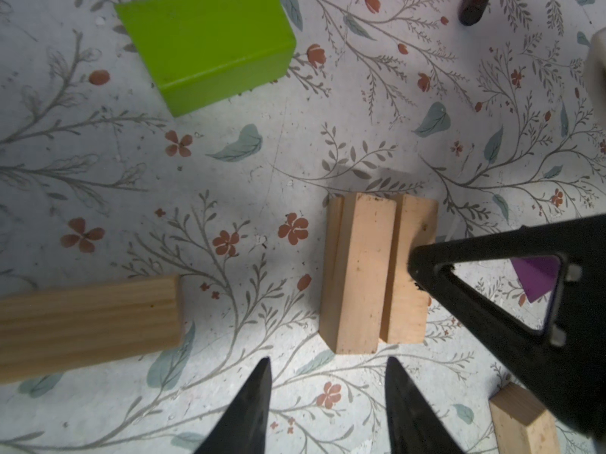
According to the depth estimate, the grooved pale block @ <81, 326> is eleven centimetres from the camera.
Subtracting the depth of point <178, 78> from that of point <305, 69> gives four centimetres.
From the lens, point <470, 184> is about eighteen centimetres away.
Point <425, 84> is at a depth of seventeen centimetres.
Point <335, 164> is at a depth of fifteen centimetres.
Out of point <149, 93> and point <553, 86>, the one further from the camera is point <553, 86>.
